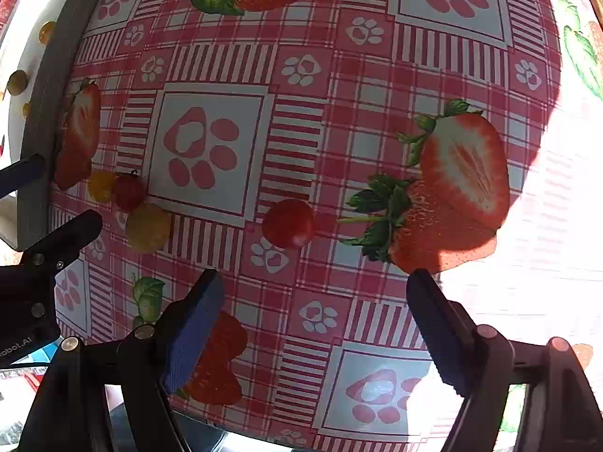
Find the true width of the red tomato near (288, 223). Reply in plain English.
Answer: Close to 24 millimetres.
